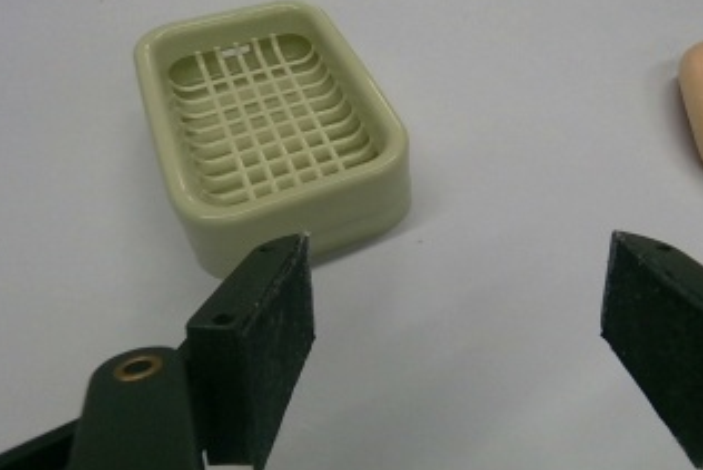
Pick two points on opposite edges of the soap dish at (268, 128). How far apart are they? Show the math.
Real size: about 8.3 cm
Edge pixels: (161, 165), (386, 102)
Size in the image = sqrt((386 - 161)^2 + (165 - 102)^2) = 234 px
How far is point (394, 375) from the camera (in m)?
0.156
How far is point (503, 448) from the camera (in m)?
0.144
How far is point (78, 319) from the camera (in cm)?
16.4
